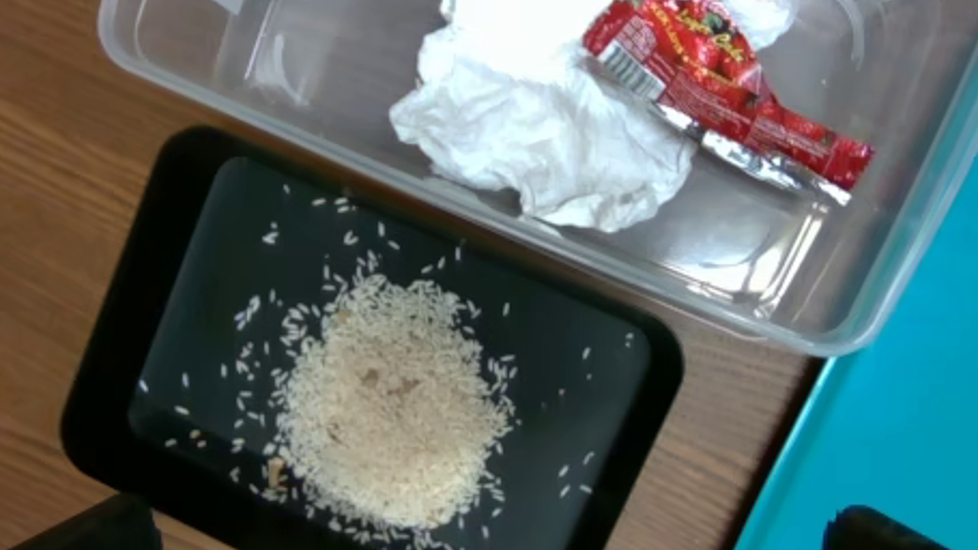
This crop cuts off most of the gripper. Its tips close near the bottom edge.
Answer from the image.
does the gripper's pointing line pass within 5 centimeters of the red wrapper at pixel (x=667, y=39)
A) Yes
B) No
B) No
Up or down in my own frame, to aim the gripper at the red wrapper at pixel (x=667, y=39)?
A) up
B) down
A) up
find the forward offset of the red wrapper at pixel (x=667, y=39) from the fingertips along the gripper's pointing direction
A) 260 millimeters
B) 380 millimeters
A) 260 millimeters
